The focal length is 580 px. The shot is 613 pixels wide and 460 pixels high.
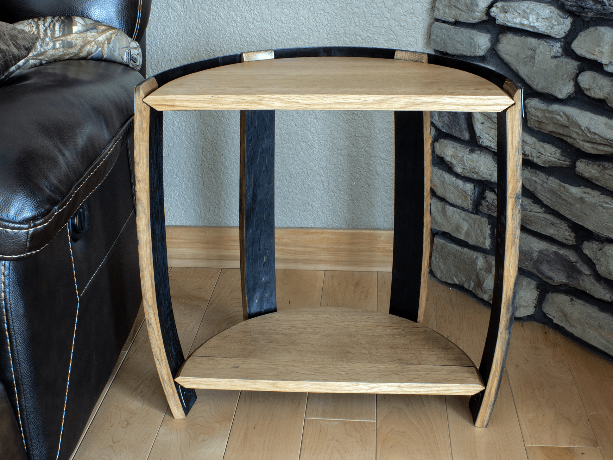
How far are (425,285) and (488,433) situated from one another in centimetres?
28

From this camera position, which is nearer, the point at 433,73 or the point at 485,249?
the point at 433,73

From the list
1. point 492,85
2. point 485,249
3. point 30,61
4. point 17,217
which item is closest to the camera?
point 17,217

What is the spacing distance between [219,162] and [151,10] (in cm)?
38

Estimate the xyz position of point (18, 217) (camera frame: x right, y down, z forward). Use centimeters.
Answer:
(-31, -1, 61)

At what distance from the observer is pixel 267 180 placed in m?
1.10

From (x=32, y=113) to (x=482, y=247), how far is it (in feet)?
3.11

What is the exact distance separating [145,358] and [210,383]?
0.92ft

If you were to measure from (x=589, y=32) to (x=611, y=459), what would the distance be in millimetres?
703

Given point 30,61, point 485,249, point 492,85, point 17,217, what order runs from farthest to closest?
point 485,249 > point 30,61 > point 492,85 > point 17,217

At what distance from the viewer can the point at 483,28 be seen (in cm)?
118

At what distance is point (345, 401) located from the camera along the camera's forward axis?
1.04 metres

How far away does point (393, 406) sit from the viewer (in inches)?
40.3

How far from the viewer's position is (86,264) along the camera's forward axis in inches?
33.3

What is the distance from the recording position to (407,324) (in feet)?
3.51

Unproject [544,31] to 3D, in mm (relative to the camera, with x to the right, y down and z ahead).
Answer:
(437, -363, 1072)

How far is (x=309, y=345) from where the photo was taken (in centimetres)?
101

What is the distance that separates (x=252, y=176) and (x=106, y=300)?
1.10 feet

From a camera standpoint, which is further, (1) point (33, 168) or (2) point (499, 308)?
(2) point (499, 308)

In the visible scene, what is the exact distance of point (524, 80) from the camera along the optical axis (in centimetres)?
113

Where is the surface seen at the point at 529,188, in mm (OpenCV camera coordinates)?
(454, -85, 1189)

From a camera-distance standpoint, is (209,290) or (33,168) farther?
(209,290)

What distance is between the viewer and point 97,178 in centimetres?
79
